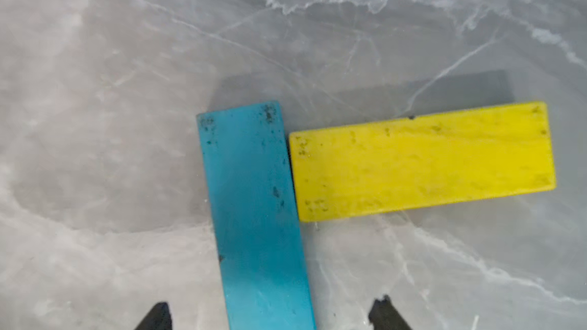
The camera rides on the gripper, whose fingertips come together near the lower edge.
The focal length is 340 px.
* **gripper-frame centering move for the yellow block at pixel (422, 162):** Right by 2.0 in / up by 1.0 in.
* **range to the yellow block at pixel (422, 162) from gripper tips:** 2.7 in.
